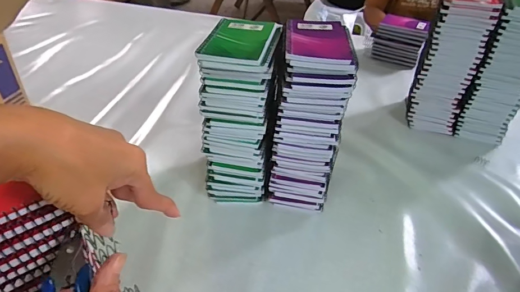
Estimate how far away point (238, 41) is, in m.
0.50
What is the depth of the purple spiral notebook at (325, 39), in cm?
50.4
